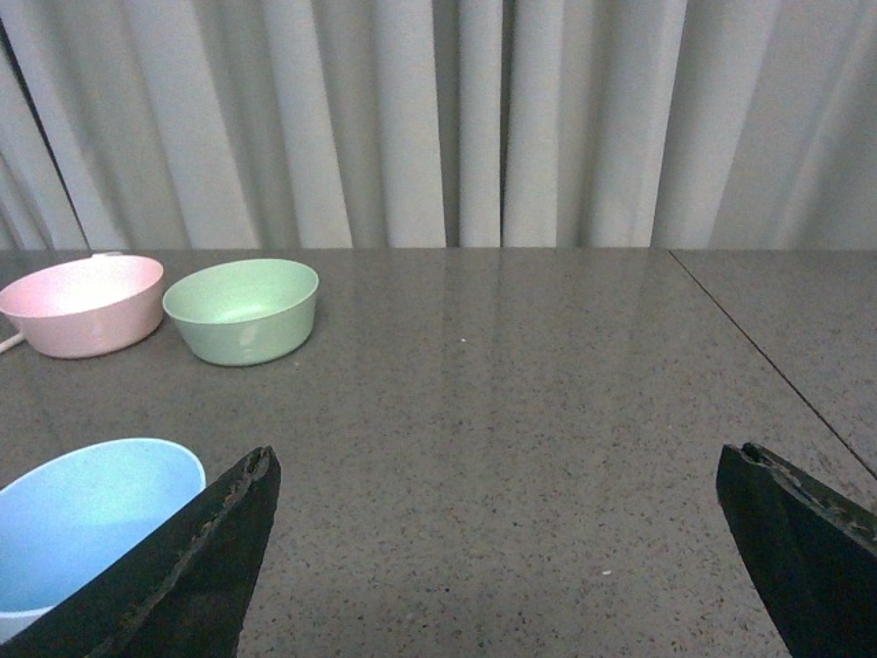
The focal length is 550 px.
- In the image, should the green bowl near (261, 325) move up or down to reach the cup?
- Down
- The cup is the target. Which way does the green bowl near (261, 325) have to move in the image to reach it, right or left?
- Left
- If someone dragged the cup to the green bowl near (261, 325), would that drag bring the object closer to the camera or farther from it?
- Farther
